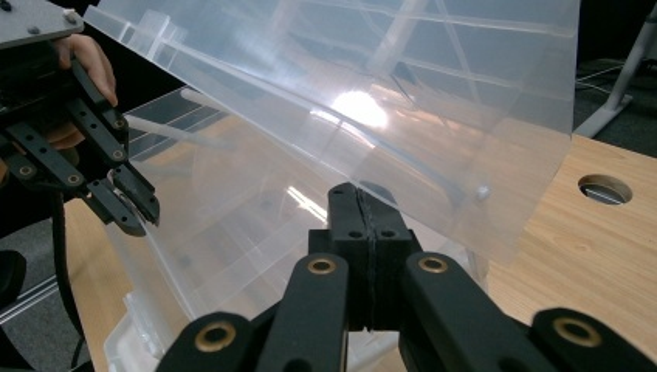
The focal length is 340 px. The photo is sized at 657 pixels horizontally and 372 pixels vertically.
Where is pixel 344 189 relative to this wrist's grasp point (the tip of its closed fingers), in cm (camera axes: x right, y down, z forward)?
(-0.3, -0.5, 0.2)

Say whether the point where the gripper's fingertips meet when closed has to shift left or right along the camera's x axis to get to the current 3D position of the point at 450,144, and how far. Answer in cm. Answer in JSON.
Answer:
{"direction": "right", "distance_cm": 2.7}

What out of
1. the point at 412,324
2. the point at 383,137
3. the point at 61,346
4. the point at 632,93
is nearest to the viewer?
the point at 412,324

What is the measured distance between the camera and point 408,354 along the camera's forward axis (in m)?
0.072

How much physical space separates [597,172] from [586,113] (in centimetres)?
138.6

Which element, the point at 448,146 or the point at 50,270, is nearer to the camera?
the point at 448,146

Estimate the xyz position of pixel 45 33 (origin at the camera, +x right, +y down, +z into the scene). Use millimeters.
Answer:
(-150, -81, 178)

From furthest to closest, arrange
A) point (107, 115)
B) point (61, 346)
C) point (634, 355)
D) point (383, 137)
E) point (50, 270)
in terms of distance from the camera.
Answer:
point (50, 270) → point (61, 346) → point (107, 115) → point (383, 137) → point (634, 355)

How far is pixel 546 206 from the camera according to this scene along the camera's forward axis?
37.3 centimetres

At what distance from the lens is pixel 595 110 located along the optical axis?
4.864ft

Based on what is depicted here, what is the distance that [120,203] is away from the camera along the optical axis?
0.644ft

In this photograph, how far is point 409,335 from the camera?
72 millimetres

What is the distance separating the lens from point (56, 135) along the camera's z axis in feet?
0.694

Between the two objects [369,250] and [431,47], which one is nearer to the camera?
[369,250]

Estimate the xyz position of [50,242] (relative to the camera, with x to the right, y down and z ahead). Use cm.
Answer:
(-115.9, 23.7, 139.5)

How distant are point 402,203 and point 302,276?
3.7cm

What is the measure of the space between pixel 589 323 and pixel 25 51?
0.838 ft

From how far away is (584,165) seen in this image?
0.409 meters

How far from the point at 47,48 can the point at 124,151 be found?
0.066 m

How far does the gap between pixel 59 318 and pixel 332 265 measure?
57.18 inches

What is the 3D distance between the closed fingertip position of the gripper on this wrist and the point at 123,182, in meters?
0.172

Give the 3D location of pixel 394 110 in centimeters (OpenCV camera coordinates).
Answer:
(1.9, -2.2, 9.8)

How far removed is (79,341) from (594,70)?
2453mm

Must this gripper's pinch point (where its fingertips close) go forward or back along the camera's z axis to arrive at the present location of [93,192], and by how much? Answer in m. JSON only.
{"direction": "forward", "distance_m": 0.081}

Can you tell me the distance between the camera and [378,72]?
0.338ft

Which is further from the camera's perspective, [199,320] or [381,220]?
[381,220]

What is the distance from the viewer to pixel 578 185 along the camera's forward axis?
0.395 meters
